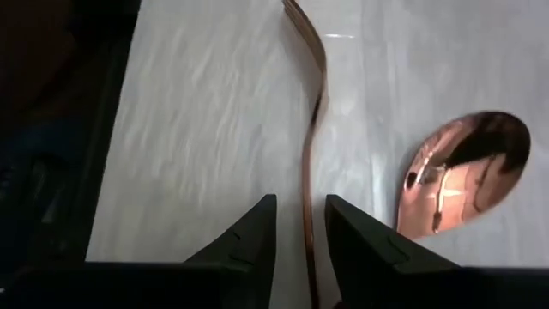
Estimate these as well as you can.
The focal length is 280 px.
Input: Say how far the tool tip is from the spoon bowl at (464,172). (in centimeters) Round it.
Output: 6
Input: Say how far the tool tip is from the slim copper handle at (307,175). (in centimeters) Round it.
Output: 1
